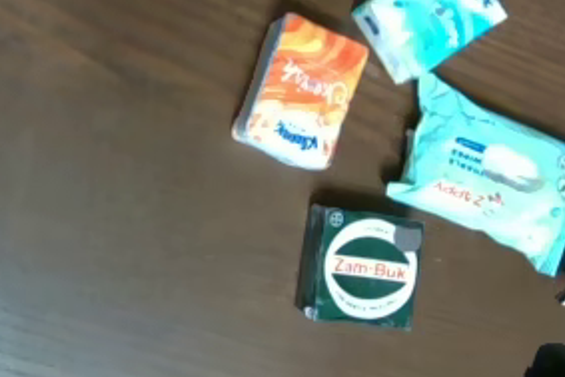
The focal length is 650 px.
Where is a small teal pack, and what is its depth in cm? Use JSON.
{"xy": [422, 20], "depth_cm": 36.7}
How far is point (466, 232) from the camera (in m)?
0.403
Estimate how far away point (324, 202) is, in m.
0.382
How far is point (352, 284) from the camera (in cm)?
35.8
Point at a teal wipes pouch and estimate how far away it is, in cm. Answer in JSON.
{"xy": [496, 178], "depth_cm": 37.0}
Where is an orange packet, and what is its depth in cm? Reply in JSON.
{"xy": [288, 124], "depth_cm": 35.0}
